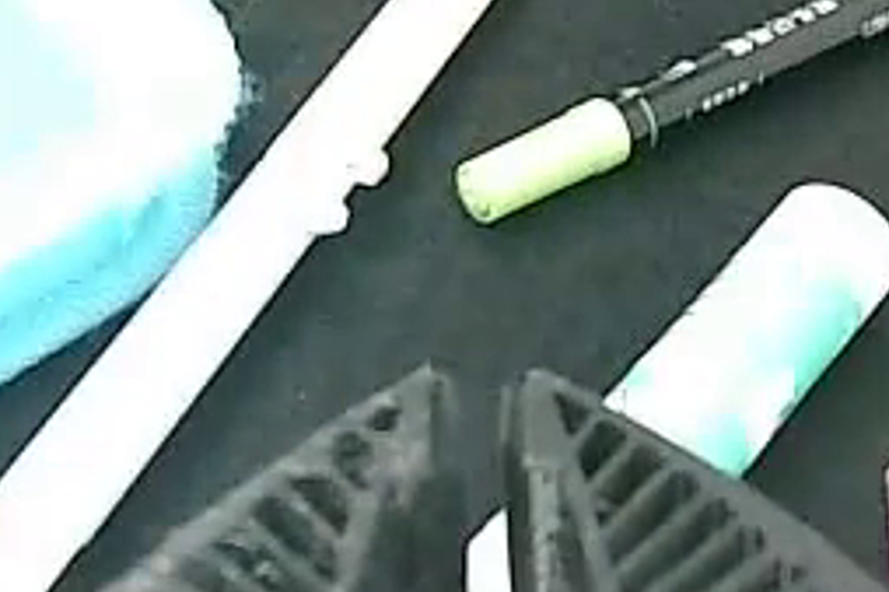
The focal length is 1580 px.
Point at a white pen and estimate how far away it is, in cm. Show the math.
Position in the image: (127, 401)
Edge pixels: (205, 229), (276, 287)
Apparent span = sqrt((276 - 205)^2 + (287 - 229)^2) = 92 px
Actual span: about 1.2 cm
Depth = focal length * actual span / apparent span = 1580 * 1.2 / 92 = 20.6 cm
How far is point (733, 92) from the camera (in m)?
0.240
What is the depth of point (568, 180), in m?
0.228
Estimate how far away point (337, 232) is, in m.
0.220
